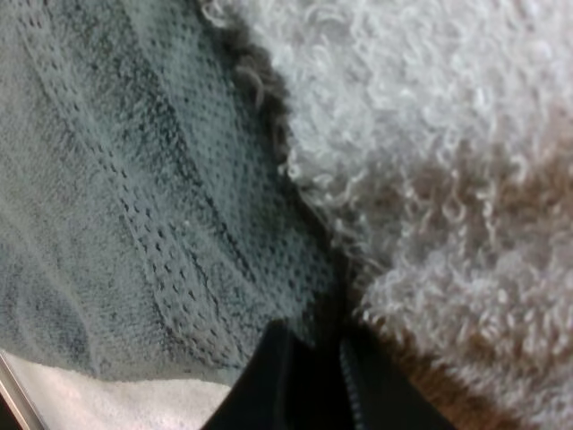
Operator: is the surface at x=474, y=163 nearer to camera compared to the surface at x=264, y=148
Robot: Yes.
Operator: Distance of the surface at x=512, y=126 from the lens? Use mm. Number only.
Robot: 81
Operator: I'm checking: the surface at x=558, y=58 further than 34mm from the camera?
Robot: Yes.
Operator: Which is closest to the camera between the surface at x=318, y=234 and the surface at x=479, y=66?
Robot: surface at x=479, y=66
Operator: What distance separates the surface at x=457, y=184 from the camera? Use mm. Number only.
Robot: 90
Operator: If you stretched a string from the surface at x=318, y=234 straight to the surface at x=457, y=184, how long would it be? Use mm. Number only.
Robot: 33
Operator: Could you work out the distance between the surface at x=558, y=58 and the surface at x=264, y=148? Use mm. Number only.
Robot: 60
